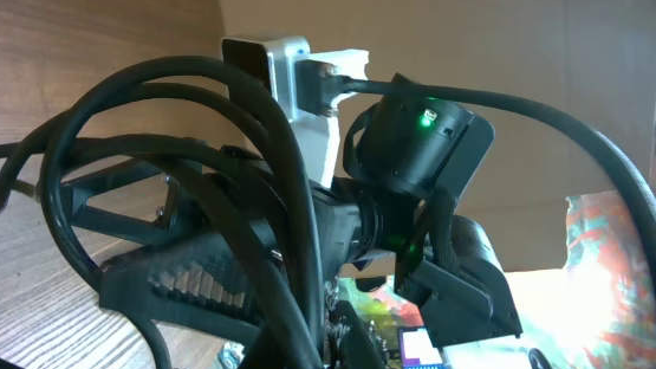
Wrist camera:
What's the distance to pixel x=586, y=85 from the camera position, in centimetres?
Around 70 cm.
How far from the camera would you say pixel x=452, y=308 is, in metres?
Around 0.23 m.
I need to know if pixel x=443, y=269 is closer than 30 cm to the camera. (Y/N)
Y.
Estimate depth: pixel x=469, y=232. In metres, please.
Around 0.27 m.
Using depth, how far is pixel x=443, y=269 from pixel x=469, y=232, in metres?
Around 0.05 m.
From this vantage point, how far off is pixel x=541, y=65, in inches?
Around 28 in.
